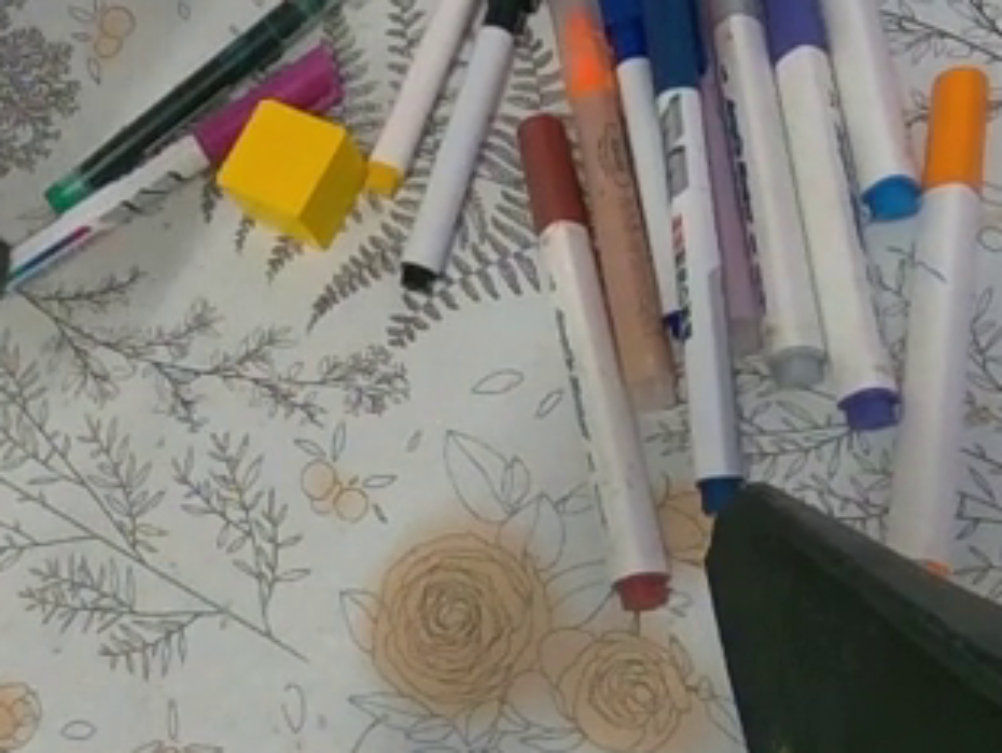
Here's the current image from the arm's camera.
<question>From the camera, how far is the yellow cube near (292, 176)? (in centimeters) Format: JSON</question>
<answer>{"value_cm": 34.3}</answer>
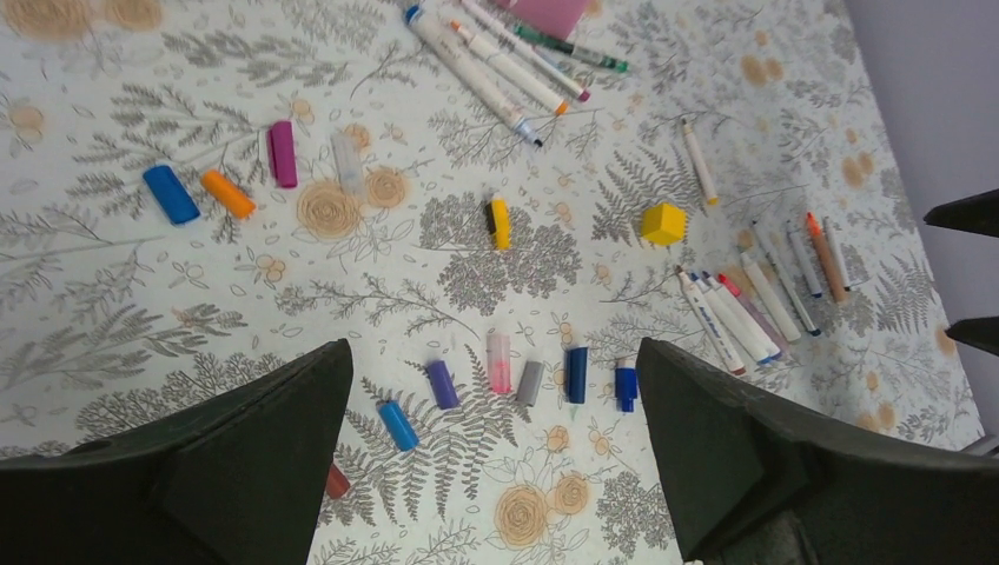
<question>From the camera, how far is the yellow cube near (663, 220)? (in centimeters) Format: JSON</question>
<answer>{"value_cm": 41.8}</answer>
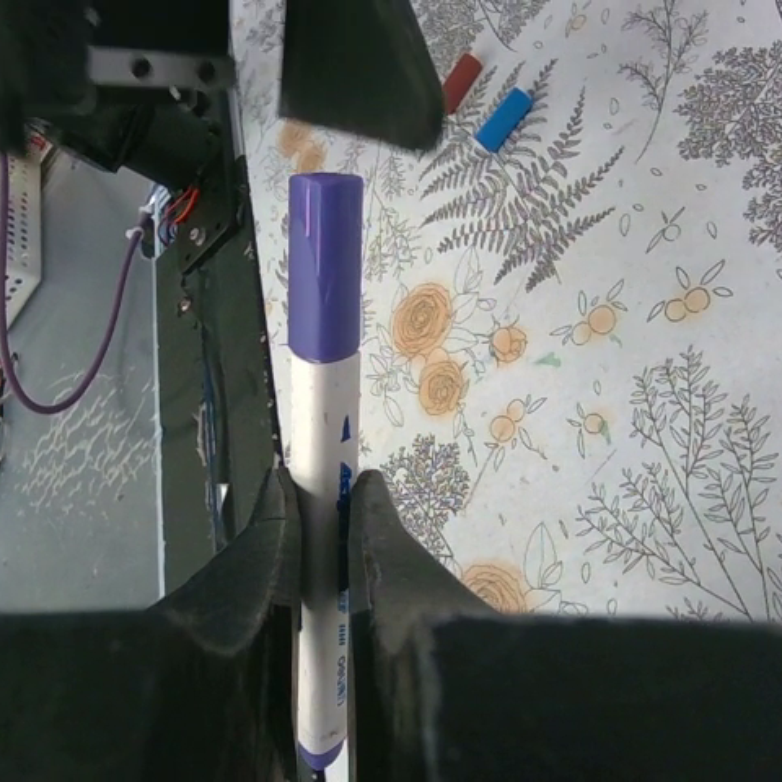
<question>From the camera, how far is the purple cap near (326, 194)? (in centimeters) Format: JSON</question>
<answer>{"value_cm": 11.1}</answer>
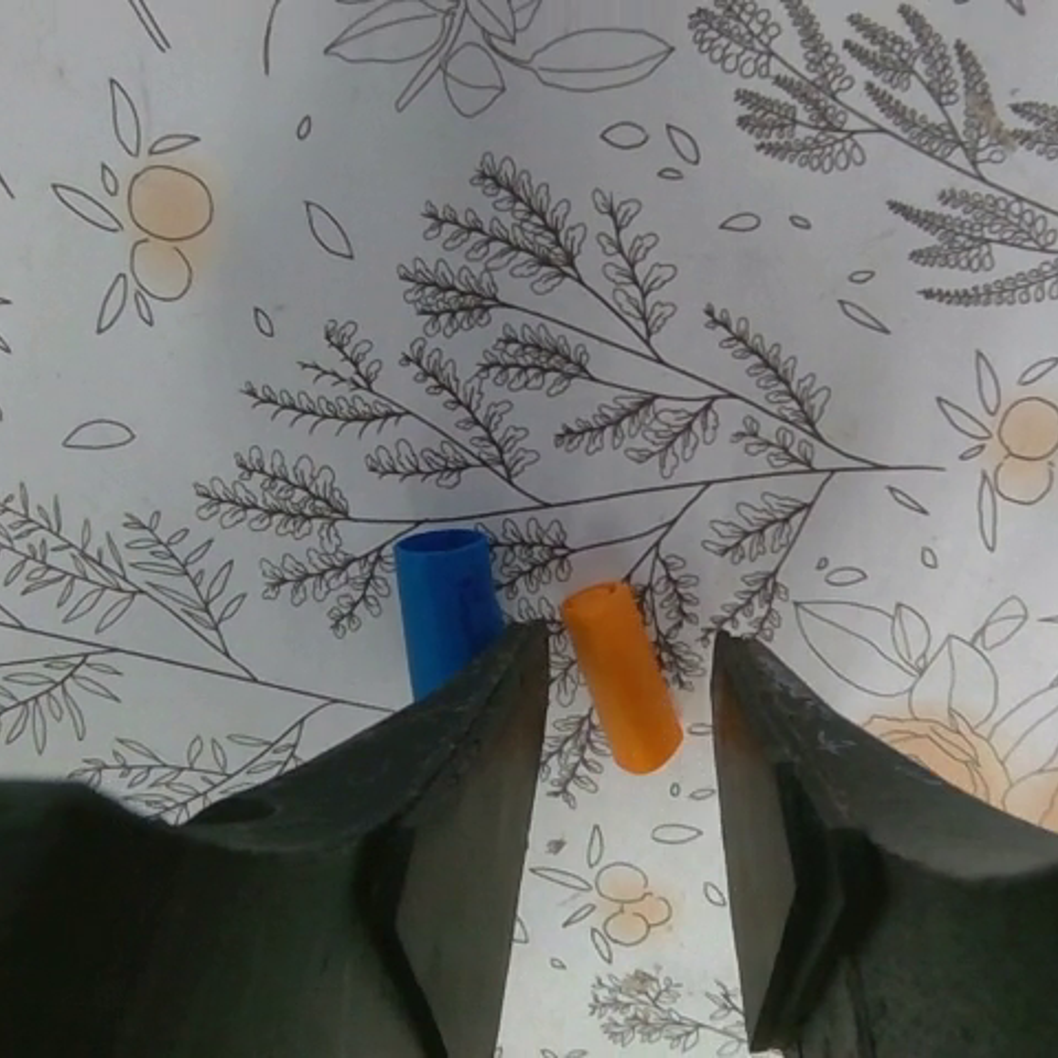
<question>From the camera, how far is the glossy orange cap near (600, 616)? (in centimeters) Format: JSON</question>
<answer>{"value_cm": 15.3}</answer>
